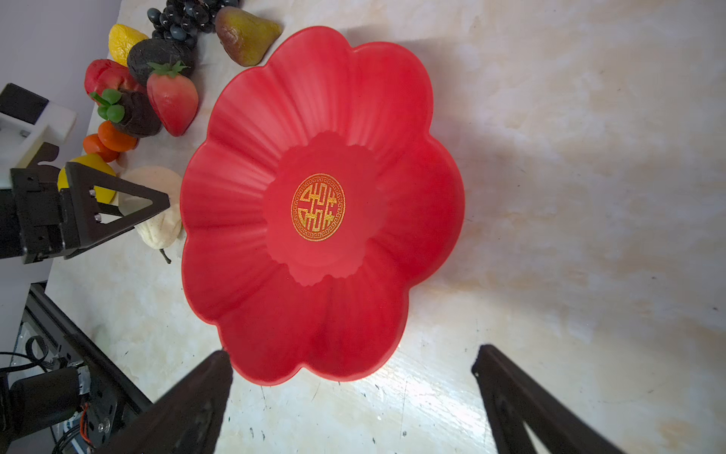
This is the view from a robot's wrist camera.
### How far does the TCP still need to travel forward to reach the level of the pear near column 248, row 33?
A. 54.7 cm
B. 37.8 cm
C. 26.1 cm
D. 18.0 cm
C

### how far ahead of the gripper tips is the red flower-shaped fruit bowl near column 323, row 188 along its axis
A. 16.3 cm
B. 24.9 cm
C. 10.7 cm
A

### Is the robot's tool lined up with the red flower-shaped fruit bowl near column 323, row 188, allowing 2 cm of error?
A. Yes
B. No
B

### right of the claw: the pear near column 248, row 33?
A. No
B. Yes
A

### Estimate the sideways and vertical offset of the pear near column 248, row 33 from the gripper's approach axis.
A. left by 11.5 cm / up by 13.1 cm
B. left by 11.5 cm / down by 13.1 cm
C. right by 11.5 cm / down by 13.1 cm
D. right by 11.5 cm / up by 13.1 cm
A

